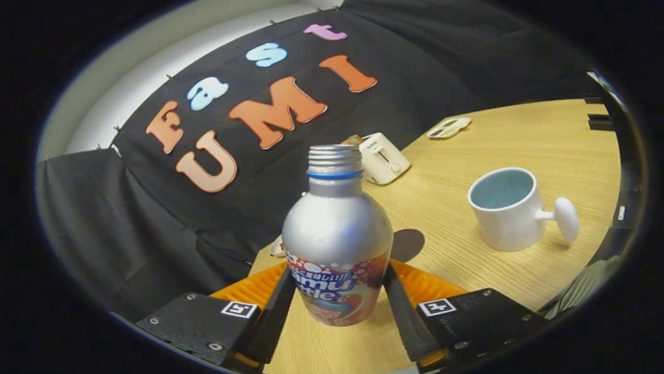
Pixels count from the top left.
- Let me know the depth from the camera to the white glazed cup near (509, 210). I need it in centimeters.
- It's 12.5 centimeters away.
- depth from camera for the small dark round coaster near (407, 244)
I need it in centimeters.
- 28.5 centimeters from the camera.
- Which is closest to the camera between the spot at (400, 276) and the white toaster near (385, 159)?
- Looks like the spot at (400, 276).
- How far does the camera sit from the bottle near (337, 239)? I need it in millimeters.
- About 95 millimeters.
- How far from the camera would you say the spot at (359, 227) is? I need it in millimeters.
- About 98 millimeters.
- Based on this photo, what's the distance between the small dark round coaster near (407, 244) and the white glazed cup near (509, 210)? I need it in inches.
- That's roughly 7.1 inches.
